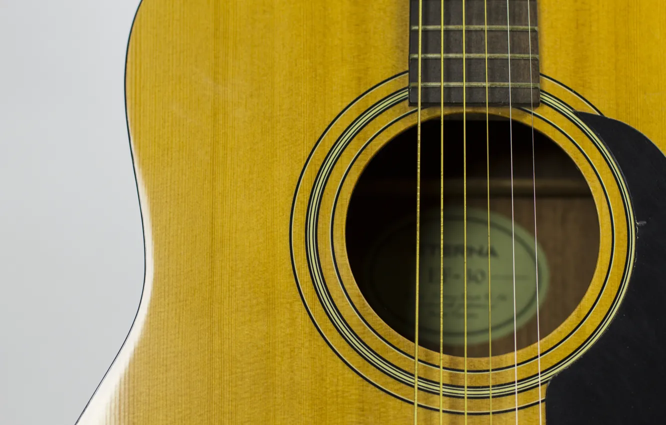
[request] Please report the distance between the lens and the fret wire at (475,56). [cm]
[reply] 34.2 cm
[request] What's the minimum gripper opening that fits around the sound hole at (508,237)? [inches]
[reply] 4.3 in
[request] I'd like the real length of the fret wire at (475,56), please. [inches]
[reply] 1.9 in
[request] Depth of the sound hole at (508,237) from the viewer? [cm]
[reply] 42.9 cm
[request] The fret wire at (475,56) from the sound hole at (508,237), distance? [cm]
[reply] 11.5 cm
